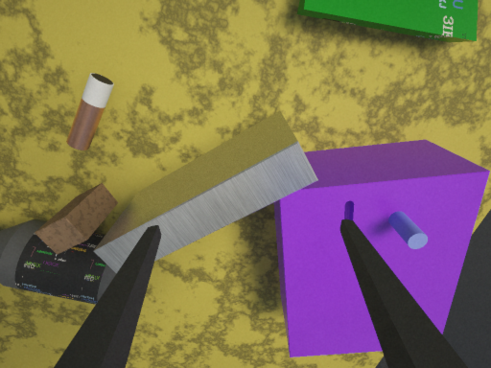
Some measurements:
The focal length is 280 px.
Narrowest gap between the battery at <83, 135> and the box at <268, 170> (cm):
5.8 cm
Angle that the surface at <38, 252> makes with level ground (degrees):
50°
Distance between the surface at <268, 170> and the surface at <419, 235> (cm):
10.7 cm
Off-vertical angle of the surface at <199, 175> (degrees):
0°
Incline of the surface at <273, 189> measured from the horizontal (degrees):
0°
